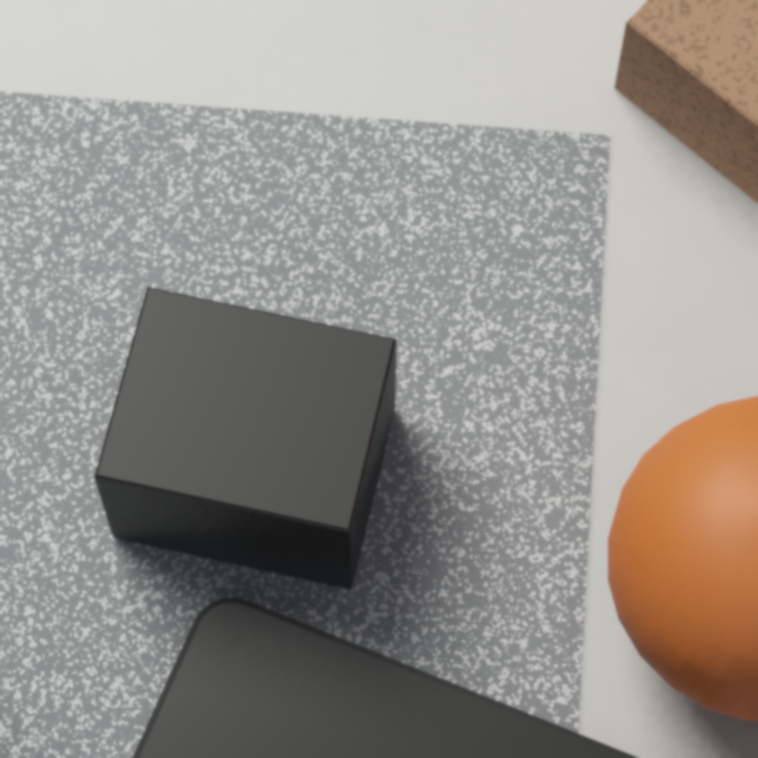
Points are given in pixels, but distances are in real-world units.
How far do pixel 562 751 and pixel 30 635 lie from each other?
144mm

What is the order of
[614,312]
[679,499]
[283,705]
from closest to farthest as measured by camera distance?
[679,499], [283,705], [614,312]

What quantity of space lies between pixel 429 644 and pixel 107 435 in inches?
4.14

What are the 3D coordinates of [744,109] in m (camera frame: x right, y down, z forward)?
(0.099, -0.073, 0.715)

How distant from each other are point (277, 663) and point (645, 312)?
144 mm

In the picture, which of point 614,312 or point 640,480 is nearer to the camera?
point 640,480

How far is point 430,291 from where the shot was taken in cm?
74.0

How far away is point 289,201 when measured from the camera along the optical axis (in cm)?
75.0

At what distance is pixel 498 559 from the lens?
2.336 feet

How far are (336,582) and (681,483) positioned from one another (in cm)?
10.6

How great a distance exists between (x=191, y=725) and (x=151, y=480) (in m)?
0.07

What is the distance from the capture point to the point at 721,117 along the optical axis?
72.6 cm

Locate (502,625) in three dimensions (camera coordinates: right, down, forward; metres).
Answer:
(0.033, 0.066, 0.706)

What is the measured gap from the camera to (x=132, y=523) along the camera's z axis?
0.70 metres

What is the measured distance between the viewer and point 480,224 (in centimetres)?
74.7

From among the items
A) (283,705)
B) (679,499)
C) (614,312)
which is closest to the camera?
(679,499)

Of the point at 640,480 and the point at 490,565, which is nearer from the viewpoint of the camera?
the point at 640,480

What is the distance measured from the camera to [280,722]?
2.257 ft

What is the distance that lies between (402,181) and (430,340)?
0.05 meters

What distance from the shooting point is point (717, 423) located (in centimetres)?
65.8

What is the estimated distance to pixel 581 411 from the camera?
0.73 metres

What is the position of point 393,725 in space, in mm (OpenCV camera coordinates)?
(4, 90, 688)
